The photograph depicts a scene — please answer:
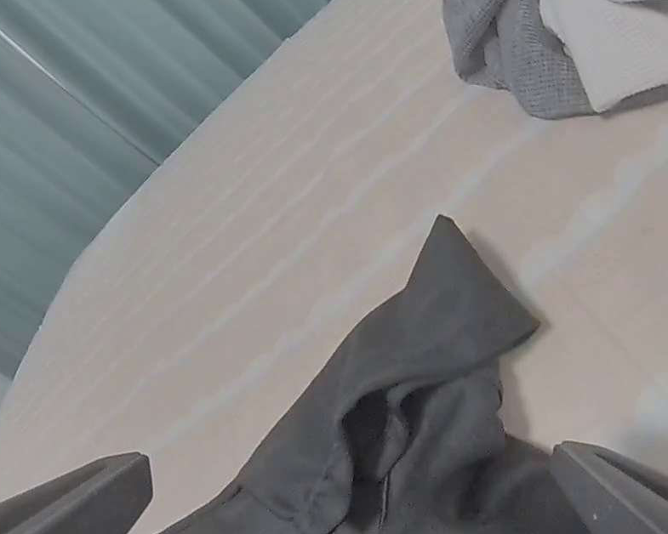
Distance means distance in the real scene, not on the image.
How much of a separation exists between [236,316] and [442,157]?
0.628 ft

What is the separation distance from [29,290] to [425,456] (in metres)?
2.09

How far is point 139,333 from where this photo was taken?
46.8cm

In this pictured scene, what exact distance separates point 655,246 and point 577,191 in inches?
1.92

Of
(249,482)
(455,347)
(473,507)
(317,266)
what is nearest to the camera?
(473,507)

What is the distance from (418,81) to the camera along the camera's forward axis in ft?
1.17

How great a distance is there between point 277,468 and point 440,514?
78mm

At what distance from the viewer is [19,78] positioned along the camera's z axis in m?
1.19

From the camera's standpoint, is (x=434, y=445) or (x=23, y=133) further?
(x=23, y=133)

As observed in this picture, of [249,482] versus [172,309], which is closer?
[249,482]

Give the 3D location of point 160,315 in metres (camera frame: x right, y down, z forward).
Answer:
(-0.186, 0.054, 0.455)

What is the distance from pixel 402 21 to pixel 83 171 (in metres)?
1.35

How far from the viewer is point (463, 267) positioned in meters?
0.18

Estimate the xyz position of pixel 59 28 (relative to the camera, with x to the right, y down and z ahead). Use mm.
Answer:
(-860, -728, 1123)

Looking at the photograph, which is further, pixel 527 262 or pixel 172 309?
pixel 172 309

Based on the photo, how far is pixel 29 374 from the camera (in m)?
0.83

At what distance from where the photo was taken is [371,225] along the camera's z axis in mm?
280

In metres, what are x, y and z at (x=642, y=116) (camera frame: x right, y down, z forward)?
(0.146, -0.069, 0.174)

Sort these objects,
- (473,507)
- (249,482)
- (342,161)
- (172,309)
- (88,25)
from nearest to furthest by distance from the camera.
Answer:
(473,507) → (249,482) → (342,161) → (172,309) → (88,25)

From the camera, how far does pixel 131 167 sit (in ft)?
4.72

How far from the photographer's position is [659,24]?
151 millimetres

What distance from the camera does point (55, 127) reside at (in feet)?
4.29

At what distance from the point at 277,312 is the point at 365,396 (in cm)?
14.6
